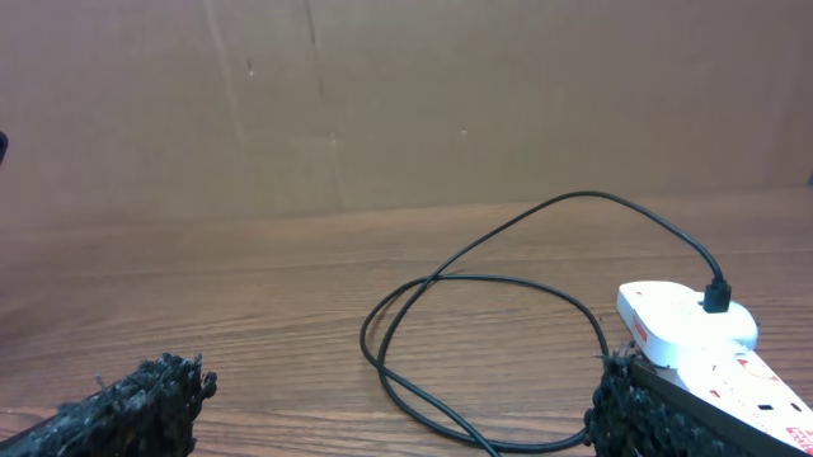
What's the camera's distance to the socket located at (692, 337)?
26.9 cm.

The socket located at (692, 337), left or right of the fingertips, and how much?
19.0 cm to the right.

